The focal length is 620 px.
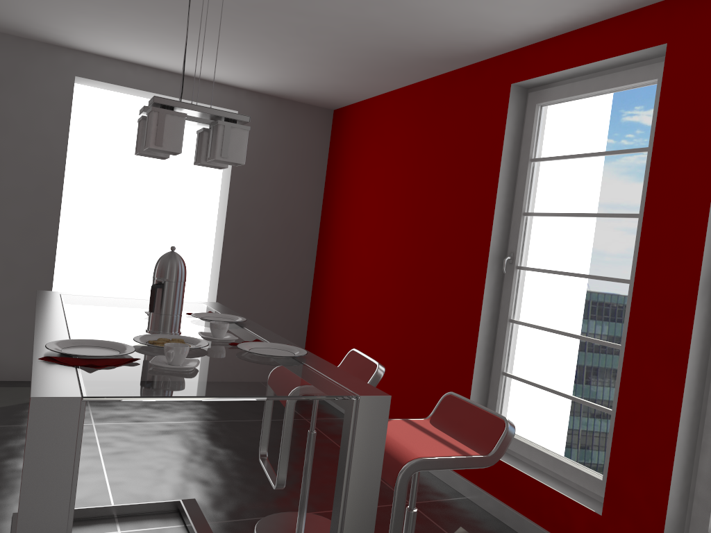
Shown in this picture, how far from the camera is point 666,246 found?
2.59 metres

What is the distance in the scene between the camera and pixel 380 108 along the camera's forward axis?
195 inches

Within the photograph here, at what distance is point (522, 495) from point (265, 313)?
3.08 metres

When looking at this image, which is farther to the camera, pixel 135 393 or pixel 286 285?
pixel 286 285

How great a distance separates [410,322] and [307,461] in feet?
5.41

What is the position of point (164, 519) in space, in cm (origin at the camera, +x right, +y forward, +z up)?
(-88, 284, -117)

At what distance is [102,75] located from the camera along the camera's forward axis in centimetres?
486

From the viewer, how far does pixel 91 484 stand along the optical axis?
3117 mm

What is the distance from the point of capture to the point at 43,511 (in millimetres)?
1194

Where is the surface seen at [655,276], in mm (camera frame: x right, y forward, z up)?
(1277, 2624, -43)

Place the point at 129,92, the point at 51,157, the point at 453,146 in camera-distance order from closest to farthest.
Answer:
the point at 453,146
the point at 51,157
the point at 129,92

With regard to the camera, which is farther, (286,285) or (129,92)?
(286,285)

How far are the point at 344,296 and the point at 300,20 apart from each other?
94.0 inches

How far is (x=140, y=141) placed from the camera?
2.01 m

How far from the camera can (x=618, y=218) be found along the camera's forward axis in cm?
297

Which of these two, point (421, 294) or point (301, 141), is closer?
point (421, 294)

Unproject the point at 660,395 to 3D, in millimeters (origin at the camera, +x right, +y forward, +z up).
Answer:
(1264, 2550, -533)

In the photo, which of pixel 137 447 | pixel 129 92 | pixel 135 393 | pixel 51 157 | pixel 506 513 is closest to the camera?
pixel 135 393

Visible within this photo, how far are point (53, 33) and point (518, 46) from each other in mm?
3240

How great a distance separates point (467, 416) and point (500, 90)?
220cm

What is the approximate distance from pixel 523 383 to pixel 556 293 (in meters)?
0.55

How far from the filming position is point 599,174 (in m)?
3.09

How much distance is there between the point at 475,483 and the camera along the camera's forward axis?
352cm
